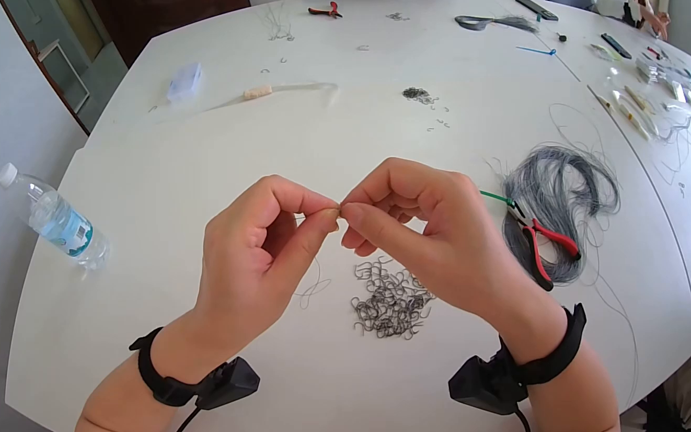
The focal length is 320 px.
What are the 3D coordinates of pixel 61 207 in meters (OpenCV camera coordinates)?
(-0.350, -0.009, 0.282)

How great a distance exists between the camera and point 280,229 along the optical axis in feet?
0.686

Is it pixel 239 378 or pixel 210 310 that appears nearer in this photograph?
pixel 210 310

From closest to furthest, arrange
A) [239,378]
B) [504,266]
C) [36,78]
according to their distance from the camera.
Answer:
[504,266] → [239,378] → [36,78]

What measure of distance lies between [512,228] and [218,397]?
14.75 inches

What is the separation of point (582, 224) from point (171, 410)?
0.542m

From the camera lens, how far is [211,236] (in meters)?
0.175

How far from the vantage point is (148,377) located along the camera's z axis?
19.2 cm

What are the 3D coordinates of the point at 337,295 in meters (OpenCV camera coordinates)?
(-0.008, 0.087, 0.343)

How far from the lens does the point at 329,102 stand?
0.519 meters

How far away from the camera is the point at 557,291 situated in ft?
1.012

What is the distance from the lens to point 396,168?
18.8cm

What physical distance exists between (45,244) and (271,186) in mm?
547

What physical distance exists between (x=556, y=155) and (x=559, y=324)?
1.181 ft

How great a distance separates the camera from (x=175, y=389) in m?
0.195

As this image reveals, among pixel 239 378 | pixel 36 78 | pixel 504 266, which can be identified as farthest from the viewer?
pixel 36 78

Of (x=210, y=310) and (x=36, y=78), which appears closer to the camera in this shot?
(x=210, y=310)

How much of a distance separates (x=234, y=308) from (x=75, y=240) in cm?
31.9

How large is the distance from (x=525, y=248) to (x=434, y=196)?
254 mm

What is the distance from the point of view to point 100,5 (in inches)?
44.20

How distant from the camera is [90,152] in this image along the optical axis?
19.89 inches

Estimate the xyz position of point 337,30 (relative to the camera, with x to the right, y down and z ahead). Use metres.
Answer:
(-0.004, -0.443, 0.679)

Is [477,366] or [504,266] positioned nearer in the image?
[504,266]
